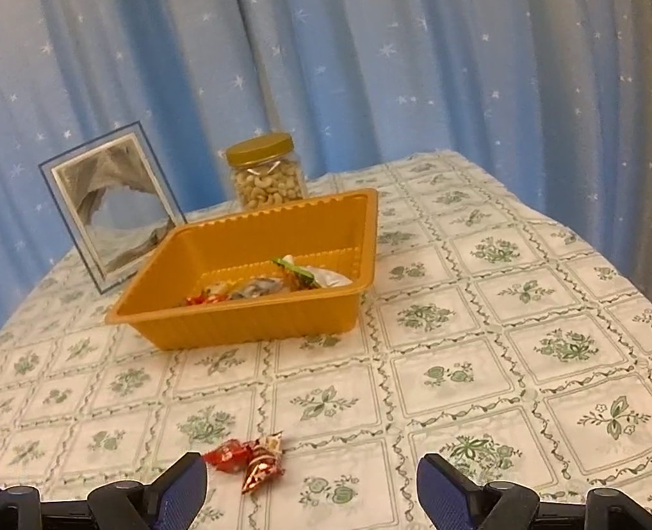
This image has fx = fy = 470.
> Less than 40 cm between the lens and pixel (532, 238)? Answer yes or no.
no
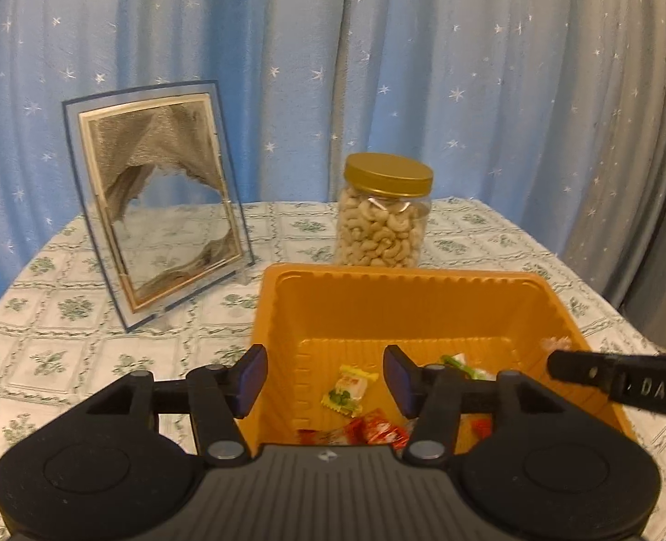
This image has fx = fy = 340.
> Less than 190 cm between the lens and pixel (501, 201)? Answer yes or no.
yes
